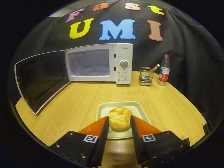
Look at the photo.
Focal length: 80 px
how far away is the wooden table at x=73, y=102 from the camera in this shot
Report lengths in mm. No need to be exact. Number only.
301
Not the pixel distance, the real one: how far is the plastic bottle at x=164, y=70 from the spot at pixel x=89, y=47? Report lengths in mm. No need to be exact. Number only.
430
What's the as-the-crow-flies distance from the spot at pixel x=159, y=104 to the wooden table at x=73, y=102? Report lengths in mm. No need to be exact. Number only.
359
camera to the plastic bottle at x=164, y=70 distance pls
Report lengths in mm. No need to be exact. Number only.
356
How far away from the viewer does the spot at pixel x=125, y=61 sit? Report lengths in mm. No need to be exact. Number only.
337
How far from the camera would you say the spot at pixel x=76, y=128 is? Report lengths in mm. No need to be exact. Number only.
182
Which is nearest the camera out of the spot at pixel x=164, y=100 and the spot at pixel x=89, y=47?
spot at pixel x=164, y=100
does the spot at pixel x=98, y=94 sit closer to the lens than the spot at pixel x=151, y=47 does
Yes
